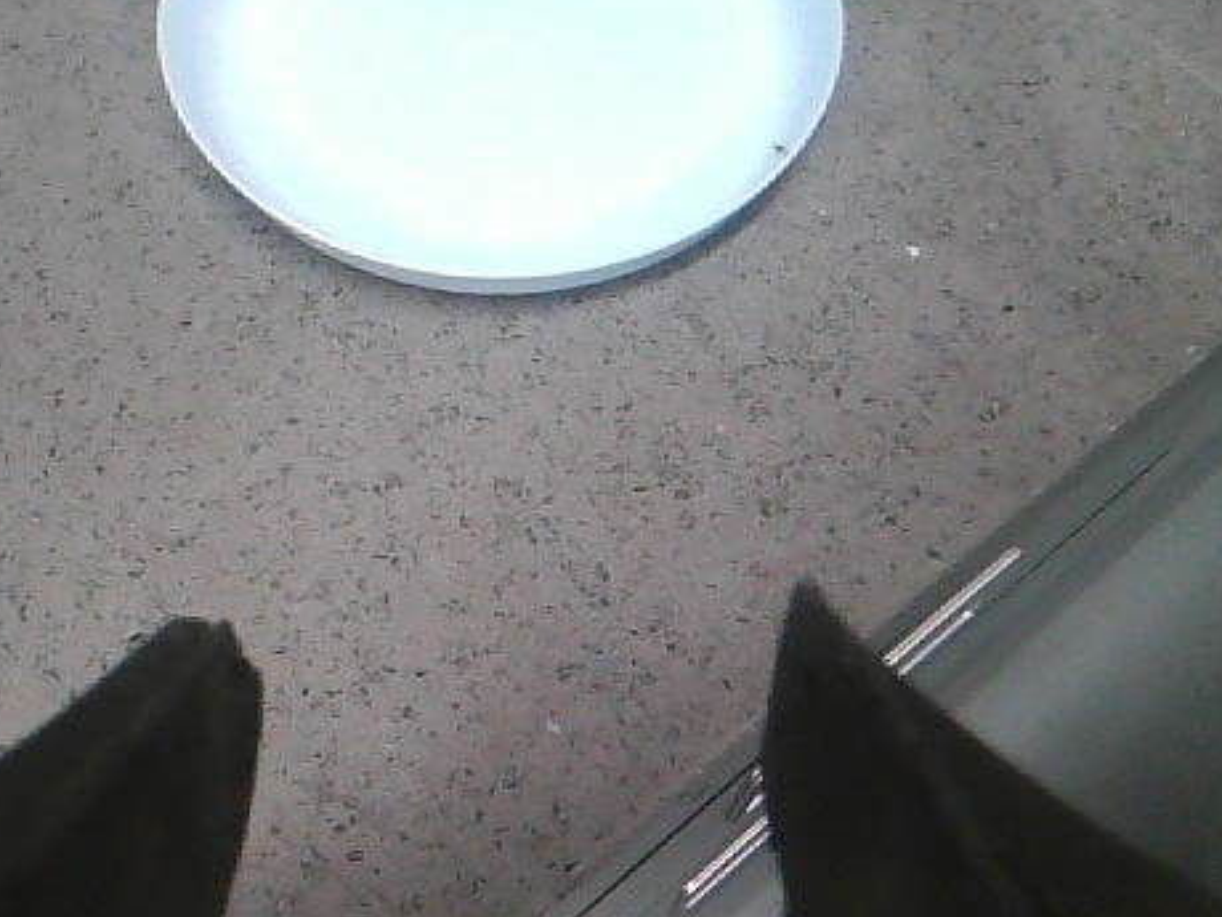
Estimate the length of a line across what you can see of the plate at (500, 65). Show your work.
True span ~ 18.0 cm
Opposite edges: (163, 65), (838, 65)
Span in the image = 838 - 163 = 675 px
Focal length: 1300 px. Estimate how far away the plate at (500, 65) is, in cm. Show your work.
Depth = focal length * true span / span in the image = 1300 * 18.0 / 675 = 34.7 cm
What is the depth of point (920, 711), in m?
0.099
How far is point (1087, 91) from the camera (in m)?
0.366
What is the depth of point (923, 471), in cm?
30.7
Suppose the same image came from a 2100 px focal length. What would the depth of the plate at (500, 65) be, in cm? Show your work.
Depth = focal length * true span / span in the image = 2100 * 18.0 / 675 = 56.0 cm
